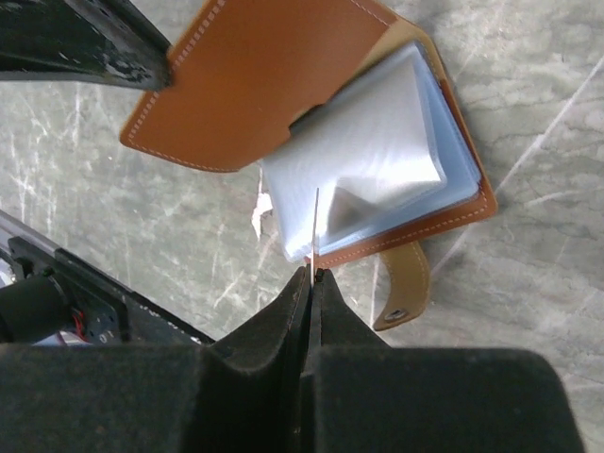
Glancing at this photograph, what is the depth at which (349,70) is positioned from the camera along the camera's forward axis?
15.3cm

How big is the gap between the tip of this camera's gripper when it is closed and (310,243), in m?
0.032

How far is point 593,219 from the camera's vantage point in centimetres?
14.6

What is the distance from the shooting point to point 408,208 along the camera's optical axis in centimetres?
16.1

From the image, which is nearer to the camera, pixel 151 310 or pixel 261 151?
pixel 261 151

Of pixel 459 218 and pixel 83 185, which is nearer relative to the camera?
pixel 459 218

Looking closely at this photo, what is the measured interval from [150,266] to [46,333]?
15.9 centimetres

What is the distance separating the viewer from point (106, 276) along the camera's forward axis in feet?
1.320

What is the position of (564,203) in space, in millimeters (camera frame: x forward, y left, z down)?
(150, -101, -9)

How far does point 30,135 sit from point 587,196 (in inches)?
17.16

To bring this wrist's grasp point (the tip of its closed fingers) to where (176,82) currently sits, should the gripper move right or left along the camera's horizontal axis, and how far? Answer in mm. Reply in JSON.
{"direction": "left", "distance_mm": 48}

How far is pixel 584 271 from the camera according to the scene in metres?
0.153

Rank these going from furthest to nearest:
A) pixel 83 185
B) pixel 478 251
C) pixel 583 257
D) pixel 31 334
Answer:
pixel 31 334
pixel 83 185
pixel 478 251
pixel 583 257

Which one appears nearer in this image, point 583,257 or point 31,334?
point 583,257

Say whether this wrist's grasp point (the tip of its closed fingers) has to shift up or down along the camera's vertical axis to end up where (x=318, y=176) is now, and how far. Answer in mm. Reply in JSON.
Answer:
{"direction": "up", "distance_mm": 39}

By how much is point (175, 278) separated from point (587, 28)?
296mm

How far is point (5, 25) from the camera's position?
12.8 cm

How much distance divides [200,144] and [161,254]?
174mm

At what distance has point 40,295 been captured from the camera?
1.329 ft

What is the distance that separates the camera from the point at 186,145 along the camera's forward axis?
172 mm

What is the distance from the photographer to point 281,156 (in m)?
0.186

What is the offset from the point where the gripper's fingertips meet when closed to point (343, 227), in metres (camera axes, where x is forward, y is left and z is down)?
(0.024, -0.013, -0.017)

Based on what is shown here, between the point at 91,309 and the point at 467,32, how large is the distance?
0.399 metres

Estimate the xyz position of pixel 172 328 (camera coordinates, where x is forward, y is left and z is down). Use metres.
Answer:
(0.350, 0.108, 0.085)

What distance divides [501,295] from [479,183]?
0.178ft

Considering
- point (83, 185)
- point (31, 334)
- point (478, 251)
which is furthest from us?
point (31, 334)

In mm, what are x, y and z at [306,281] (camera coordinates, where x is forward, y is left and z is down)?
(126, -1, 17)
